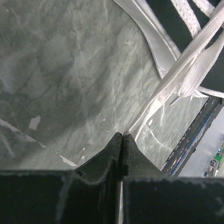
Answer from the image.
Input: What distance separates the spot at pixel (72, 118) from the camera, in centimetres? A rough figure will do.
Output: 14 cm
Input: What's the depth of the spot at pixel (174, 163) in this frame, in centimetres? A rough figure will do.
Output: 37 cm
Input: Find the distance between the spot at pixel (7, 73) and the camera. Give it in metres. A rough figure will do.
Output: 0.10 m
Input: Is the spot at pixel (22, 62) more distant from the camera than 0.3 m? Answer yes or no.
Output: No
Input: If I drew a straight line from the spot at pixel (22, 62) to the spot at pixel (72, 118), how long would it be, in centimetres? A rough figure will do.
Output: 5 cm
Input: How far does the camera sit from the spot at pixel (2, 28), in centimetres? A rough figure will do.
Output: 9 cm
